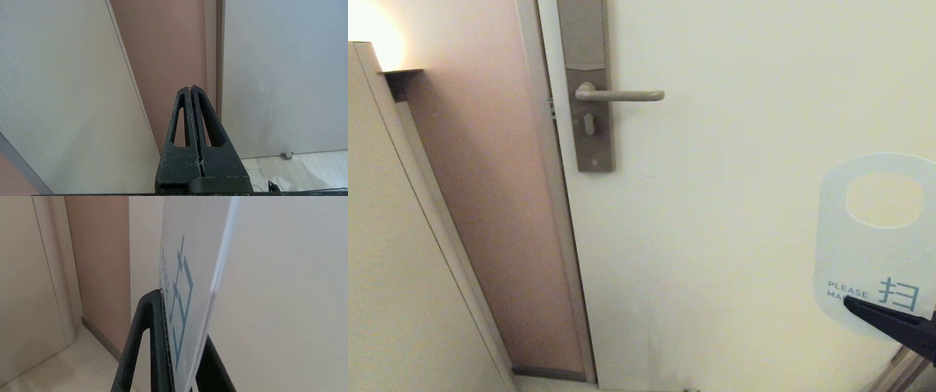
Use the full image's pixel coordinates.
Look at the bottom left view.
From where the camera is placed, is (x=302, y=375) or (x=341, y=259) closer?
(x=341, y=259)

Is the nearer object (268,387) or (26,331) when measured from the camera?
(268,387)

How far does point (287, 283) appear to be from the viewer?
1.446ft

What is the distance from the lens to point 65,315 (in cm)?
105.3

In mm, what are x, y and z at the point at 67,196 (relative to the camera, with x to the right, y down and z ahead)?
(-290, -263, 877)

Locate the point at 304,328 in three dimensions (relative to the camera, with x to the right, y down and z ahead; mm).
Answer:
(171, 47, 454)

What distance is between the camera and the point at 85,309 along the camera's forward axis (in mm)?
1167

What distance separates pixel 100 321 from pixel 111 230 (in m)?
0.43

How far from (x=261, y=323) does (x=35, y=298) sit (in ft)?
2.24

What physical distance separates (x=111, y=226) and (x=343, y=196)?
1.738 feet

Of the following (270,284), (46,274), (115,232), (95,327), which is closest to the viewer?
(270,284)

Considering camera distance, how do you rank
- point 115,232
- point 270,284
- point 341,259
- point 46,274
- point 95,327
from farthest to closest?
point 95,327
point 46,274
point 115,232
point 270,284
point 341,259

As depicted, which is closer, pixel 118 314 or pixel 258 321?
pixel 258 321

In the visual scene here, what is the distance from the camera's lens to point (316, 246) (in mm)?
394

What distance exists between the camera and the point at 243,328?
0.54 metres

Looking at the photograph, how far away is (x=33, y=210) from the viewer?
0.80 metres

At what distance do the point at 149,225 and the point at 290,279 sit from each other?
0.893 feet

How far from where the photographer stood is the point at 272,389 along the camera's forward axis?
1.812 ft

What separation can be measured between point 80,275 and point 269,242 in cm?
76.4

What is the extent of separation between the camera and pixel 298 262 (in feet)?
1.37

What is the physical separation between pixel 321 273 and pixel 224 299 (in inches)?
6.64

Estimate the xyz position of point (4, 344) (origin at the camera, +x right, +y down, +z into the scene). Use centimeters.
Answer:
(-50.7, 15.0, 91.4)

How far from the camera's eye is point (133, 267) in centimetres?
70.1
